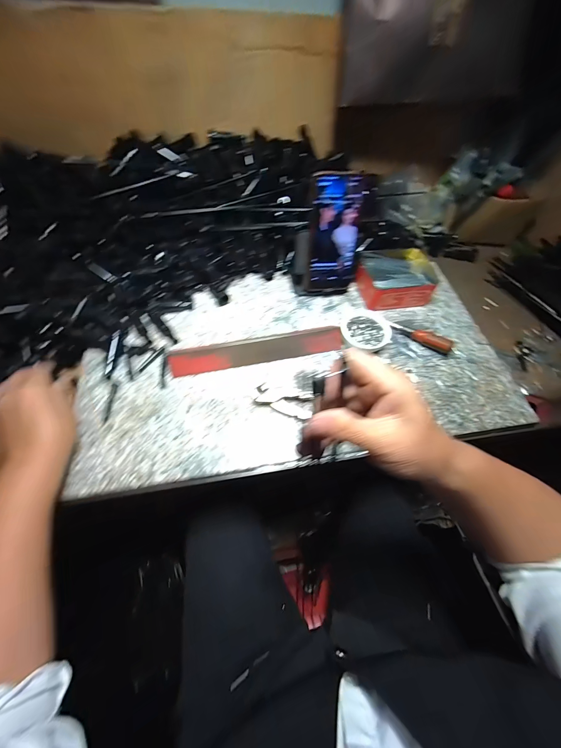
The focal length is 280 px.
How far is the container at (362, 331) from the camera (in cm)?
45.3
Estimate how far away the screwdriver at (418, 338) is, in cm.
46.0
